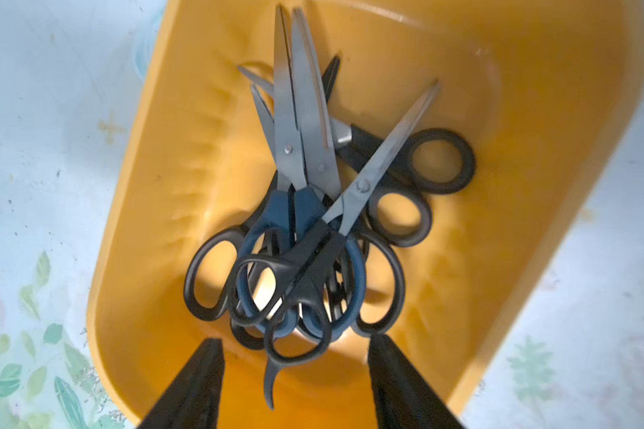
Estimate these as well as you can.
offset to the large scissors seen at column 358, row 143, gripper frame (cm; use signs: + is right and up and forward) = (3.9, 3.6, 8.8)
